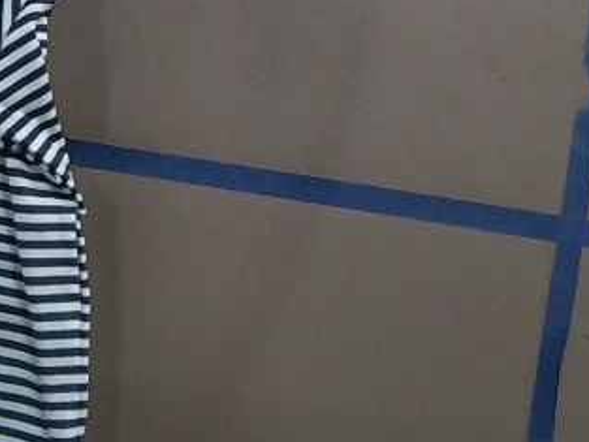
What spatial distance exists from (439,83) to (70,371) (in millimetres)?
171

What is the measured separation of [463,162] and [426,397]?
8.8 centimetres

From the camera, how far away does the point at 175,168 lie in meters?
0.322

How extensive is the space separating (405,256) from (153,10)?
0.432 feet

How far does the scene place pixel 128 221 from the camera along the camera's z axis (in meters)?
0.321

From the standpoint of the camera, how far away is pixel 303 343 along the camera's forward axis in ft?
1.087

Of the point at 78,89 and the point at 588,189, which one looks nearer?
the point at 78,89

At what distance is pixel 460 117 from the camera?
1.091ft

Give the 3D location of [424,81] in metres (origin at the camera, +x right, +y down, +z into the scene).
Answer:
(0.048, -0.052, 0.330)

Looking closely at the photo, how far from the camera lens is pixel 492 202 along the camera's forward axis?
0.336 m

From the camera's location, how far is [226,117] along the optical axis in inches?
12.71

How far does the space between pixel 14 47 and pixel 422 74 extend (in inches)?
5.91

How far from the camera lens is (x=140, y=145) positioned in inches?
12.60

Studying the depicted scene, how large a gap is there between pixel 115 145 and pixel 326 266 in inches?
3.57

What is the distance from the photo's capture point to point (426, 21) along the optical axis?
0.329m

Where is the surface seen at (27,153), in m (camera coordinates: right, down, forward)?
(-0.094, -0.023, 0.298)

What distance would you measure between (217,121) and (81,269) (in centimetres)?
7.4

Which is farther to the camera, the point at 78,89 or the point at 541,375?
the point at 541,375

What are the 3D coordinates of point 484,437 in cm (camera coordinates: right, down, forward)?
(6.9, 7.9, 34.1)

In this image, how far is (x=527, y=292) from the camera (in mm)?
339
